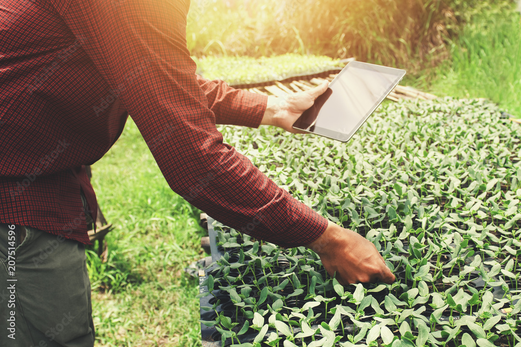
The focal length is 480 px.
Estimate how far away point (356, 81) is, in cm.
94.8
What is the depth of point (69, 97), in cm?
68.9
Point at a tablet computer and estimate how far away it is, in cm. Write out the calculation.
Pixel: (349, 100)
Opposite edges: (307, 132), (393, 67)
Size in pixels = √((393 − 307)² + (132 − 67)²) = 108 px
True size ≈ 20.5 cm
Depth = focal length × true size ÷ size in pixels = 480 × 20.5 ÷ 108 = 91.1 cm
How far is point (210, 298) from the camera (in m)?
0.686
